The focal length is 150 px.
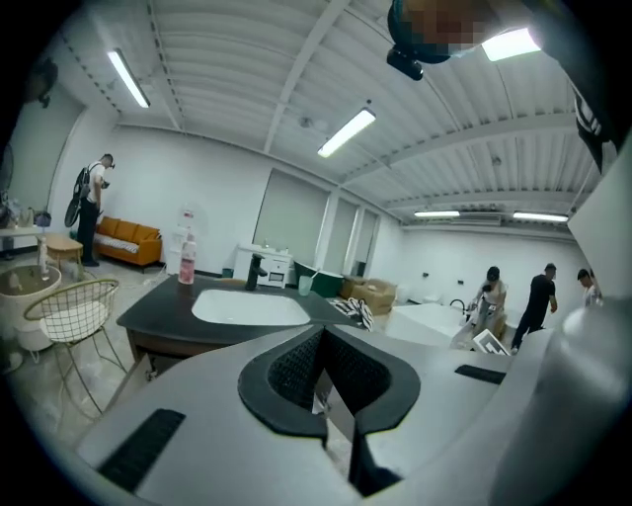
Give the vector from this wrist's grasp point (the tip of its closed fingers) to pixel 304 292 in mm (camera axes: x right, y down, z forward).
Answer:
(-85, 173, 725)

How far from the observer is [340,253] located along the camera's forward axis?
155.98 inches

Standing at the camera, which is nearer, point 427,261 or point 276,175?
point 276,175

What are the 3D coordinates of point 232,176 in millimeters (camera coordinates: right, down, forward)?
(-1732, -1544, 2586)

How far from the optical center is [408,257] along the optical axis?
4567mm

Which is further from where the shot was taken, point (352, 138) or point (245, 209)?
point (245, 209)

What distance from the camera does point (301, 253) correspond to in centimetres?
350.8

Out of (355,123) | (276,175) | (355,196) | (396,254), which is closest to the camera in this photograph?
(355,123)

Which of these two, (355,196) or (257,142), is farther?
(355,196)

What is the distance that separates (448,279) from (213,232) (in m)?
5.855

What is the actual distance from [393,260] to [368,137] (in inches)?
155.32

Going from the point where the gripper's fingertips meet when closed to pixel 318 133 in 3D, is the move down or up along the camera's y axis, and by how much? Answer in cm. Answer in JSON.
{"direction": "up", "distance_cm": 200.0}

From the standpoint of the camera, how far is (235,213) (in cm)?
273.3

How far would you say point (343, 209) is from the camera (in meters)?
3.859

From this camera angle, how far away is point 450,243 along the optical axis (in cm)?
343.7

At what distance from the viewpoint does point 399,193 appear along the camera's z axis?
3326 mm

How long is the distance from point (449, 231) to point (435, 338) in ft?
13.065

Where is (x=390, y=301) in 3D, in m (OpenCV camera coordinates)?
(1.475, 1.009, 2.788)

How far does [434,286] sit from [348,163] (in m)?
4.050

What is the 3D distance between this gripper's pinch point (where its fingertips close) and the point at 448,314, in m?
2.312

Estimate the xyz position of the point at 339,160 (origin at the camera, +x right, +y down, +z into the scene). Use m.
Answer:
(0.426, -1.870, 2.734)

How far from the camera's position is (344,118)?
162.5 centimetres

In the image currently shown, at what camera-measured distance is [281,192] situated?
312.3 cm

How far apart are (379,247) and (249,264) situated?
3668mm

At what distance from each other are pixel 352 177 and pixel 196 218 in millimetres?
3333

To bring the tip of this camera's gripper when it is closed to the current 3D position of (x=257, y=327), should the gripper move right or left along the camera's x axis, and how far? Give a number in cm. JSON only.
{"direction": "left", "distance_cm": 19.8}

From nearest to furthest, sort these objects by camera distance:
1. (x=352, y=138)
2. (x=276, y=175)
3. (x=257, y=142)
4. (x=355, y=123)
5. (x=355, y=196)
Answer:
(x=355, y=123)
(x=352, y=138)
(x=257, y=142)
(x=276, y=175)
(x=355, y=196)
